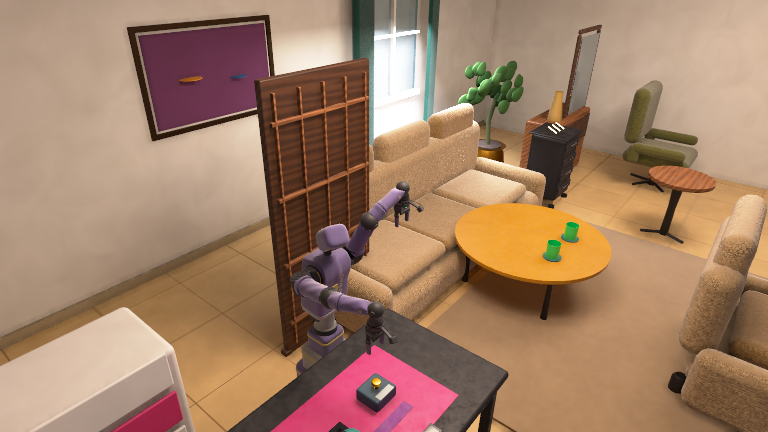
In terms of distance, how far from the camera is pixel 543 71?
701.8cm

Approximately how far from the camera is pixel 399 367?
218.2cm

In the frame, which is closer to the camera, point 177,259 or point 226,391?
point 226,391

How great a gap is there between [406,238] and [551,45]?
14.747 feet

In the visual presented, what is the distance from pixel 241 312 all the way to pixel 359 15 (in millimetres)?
3022

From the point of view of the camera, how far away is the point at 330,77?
2.80 m

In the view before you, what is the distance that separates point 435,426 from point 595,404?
1.53m

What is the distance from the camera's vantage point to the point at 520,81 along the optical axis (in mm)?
5565

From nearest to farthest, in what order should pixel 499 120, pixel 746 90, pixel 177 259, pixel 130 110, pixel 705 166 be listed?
pixel 130 110
pixel 177 259
pixel 746 90
pixel 705 166
pixel 499 120

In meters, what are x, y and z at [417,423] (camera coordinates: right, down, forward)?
(0.133, 0.825, 1.920)

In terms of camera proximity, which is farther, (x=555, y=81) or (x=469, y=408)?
(x=555, y=81)

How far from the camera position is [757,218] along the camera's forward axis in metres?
2.82

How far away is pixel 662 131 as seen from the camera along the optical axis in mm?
5938

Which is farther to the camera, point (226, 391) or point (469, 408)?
point (226, 391)

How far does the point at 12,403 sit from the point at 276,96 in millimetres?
1717

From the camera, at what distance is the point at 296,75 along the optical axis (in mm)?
2600

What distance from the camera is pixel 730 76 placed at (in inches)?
222.75

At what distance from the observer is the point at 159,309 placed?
3710 mm

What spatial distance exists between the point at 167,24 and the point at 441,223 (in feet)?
8.48

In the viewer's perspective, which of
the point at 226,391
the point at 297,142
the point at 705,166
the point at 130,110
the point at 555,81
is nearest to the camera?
the point at 297,142

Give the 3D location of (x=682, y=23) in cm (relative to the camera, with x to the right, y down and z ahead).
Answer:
(356.3, -229.8, 576.7)

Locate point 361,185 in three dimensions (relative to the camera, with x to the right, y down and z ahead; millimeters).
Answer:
(-156, -211, 3342)

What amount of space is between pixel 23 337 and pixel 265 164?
232.2cm
